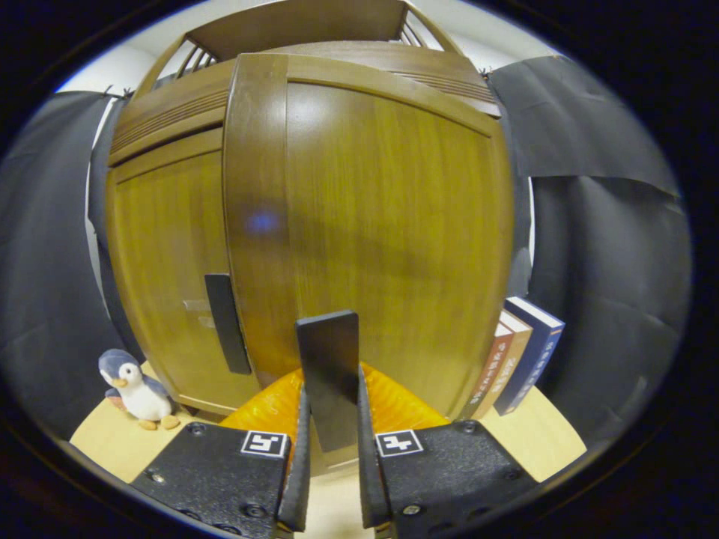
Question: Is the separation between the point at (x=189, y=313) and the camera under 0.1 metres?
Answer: No

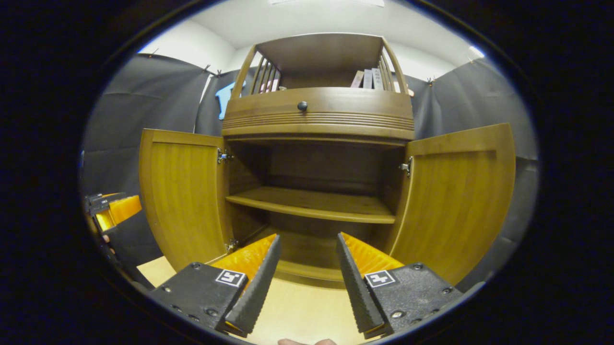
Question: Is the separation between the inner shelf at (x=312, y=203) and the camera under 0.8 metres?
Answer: Yes

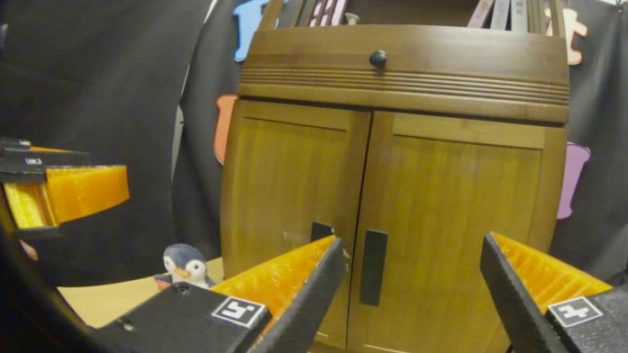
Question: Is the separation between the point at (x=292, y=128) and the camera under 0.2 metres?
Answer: No

